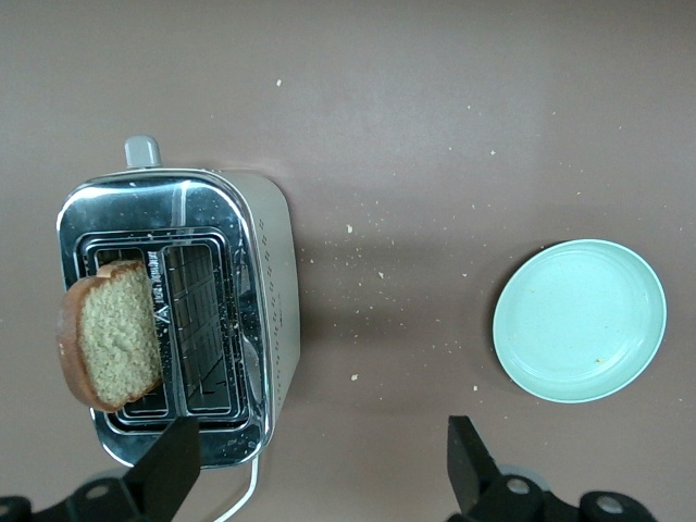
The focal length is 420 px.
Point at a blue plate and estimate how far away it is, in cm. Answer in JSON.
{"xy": [581, 315], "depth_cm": 50.2}
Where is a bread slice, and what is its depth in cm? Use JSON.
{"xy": [107, 334], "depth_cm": 30.0}
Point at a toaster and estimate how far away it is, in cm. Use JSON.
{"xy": [209, 233], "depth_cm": 30.8}
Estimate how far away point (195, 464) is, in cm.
14.8
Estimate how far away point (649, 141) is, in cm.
46.5
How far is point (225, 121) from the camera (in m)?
0.47
